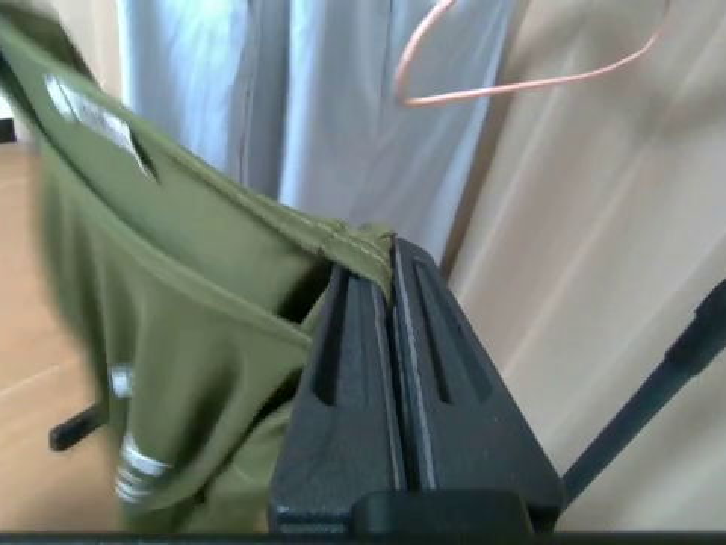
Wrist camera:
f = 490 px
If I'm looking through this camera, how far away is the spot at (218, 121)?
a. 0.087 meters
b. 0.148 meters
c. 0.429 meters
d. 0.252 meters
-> c. 0.429 meters
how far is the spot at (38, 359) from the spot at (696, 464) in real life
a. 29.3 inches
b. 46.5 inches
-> b. 46.5 inches
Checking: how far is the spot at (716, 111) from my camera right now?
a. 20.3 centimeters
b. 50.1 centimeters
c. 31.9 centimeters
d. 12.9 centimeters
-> b. 50.1 centimeters
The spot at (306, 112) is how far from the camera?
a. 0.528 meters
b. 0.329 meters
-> a. 0.528 meters
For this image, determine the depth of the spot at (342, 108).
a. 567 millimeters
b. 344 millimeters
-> a. 567 millimeters
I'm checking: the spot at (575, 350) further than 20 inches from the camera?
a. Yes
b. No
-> a. Yes
